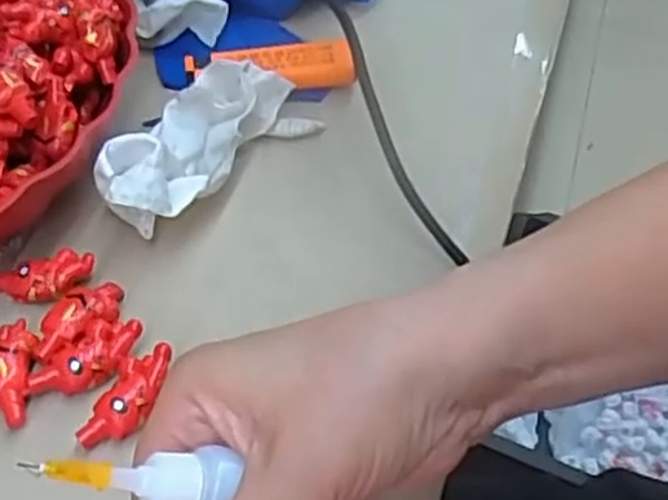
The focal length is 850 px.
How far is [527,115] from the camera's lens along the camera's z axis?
0.43 m

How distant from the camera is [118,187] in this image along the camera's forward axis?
0.32m

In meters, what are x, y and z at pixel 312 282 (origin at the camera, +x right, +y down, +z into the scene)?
(-0.009, 0.013, 0.349)

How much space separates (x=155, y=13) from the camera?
1.339 feet

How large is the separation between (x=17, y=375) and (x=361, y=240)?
152 millimetres

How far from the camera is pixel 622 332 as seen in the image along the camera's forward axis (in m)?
0.27

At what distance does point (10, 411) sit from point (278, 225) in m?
0.14

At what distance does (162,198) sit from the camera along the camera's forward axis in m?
0.32

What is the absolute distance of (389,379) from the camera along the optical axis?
0.739 ft

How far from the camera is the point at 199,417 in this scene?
0.24 metres

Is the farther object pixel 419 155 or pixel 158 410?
pixel 419 155

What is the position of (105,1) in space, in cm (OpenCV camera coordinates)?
(-9.8, -10.7, 35.3)

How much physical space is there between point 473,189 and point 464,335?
168 mm

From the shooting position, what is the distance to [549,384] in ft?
0.88

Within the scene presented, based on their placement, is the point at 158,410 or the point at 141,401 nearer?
the point at 158,410

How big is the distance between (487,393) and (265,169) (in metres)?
0.17

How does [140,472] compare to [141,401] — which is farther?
[141,401]

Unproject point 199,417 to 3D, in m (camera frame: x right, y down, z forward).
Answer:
(-0.038, 0.047, 0.238)

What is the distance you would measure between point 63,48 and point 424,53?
0.19 metres

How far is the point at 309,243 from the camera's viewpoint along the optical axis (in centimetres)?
36.0

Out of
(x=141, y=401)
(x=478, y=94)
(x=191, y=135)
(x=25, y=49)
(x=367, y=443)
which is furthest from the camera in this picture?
(x=478, y=94)

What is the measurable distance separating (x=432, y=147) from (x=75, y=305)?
189 mm

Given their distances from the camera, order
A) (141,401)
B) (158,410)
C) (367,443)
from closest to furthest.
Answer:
(367,443), (158,410), (141,401)
